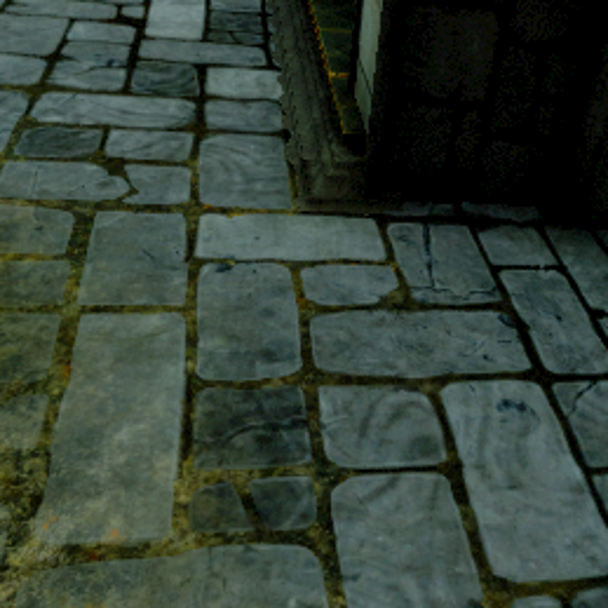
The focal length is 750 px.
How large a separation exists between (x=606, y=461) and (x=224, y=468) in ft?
4.56

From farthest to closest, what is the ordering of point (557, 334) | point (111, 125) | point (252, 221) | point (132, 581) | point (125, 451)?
point (111, 125) > point (252, 221) > point (557, 334) > point (125, 451) > point (132, 581)

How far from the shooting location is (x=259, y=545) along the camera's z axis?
2.32 metres

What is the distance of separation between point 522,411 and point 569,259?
1.24 metres

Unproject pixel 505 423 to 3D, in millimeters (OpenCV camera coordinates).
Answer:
(786, 465, 2785)

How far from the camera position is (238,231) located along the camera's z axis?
3.75 m

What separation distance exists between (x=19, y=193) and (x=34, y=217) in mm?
244

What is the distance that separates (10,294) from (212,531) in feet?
4.81

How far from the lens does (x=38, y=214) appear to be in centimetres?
375

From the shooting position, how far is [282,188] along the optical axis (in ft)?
13.4

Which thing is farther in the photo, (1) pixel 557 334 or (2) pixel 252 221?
(2) pixel 252 221

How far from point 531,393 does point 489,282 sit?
0.77 metres

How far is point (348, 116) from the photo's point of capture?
4.25 m

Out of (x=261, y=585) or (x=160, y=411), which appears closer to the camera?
(x=261, y=585)

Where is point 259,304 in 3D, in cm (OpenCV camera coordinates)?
(-17, 1, 330)

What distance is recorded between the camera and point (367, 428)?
2736 millimetres

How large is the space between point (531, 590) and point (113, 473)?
1.40m

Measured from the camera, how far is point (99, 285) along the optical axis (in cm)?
334

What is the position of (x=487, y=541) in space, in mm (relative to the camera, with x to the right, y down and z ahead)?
(606, 778, 2356)

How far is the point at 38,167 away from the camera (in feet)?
13.5

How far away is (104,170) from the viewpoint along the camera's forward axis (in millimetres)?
4134

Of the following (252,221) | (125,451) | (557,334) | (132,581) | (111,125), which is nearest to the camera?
(132,581)
